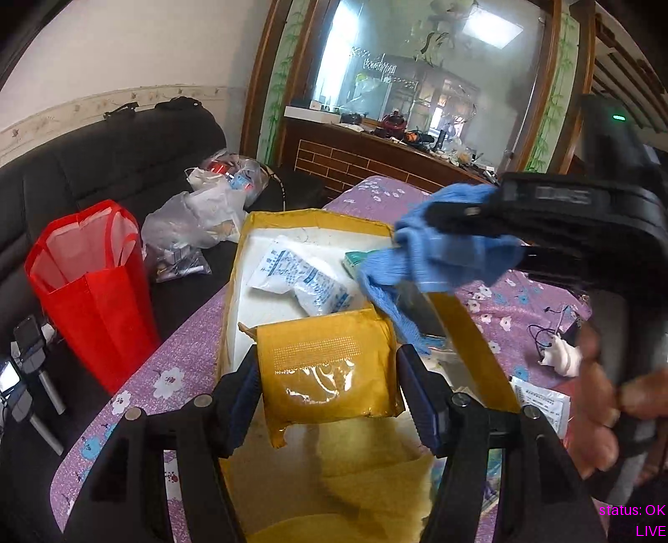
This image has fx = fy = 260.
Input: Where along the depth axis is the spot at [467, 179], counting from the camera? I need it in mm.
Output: roughly 1033 mm
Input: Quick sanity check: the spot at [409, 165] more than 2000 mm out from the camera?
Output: no
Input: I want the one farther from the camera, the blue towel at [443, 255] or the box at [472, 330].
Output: the box
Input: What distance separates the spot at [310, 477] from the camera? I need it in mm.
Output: roughly 116 mm
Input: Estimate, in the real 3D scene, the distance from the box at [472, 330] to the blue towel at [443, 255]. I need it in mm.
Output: roughly 98 mm
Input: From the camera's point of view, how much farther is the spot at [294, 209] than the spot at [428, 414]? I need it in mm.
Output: roughly 990 mm
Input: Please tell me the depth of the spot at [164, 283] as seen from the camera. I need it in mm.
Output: roughly 614 mm
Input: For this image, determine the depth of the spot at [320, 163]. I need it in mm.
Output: roughly 1226 mm
